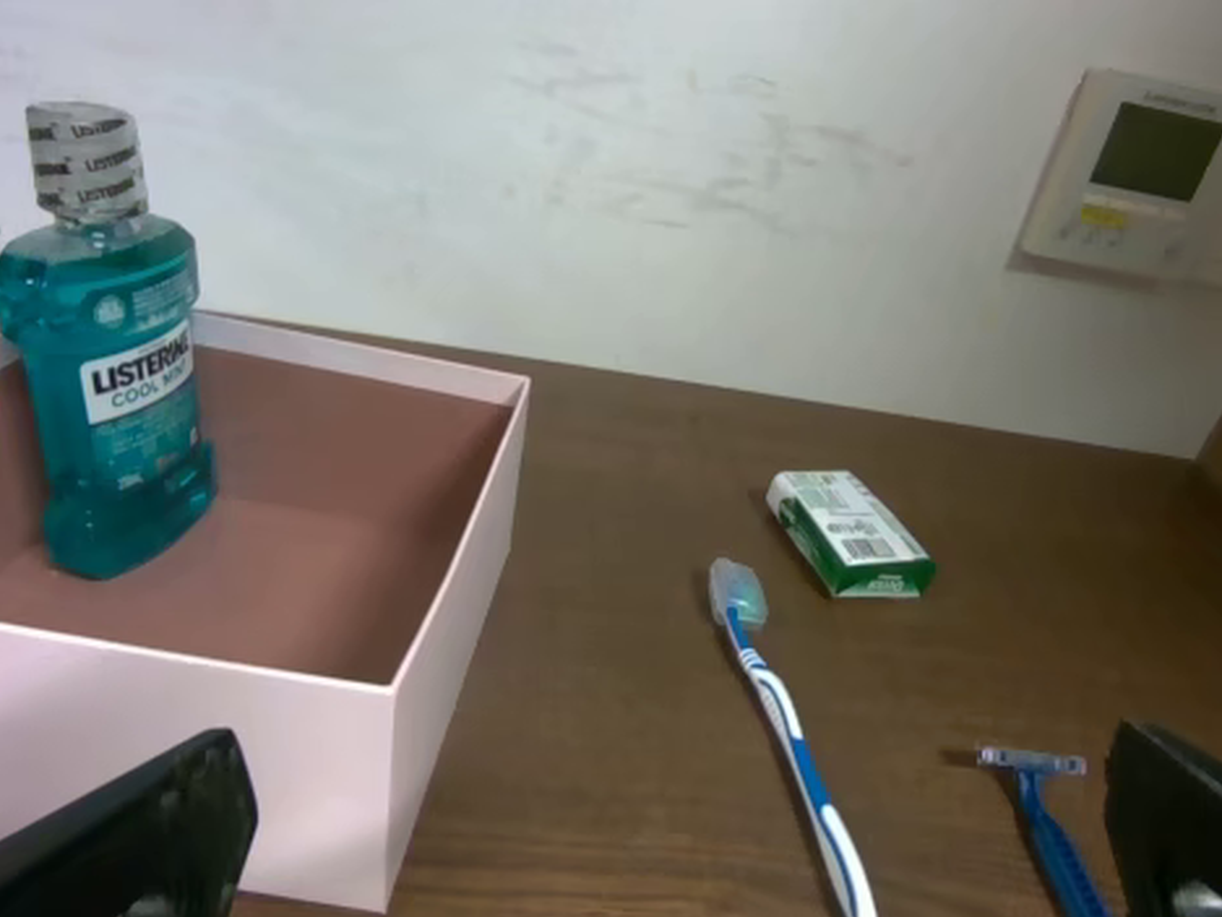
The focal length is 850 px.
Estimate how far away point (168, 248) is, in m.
0.309
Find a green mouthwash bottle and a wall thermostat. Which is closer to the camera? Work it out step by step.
Green mouthwash bottle: pixel (95, 274), depth ≈ 28.5 cm
Wall thermostat: pixel (1147, 157), depth ≈ 57.9 cm
Comparison: 28.5 < 57.9
Answer: green mouthwash bottle
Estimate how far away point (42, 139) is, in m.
0.272
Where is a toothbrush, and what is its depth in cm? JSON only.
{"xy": [736, 590], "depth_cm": 39.6}
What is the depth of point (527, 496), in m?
0.455
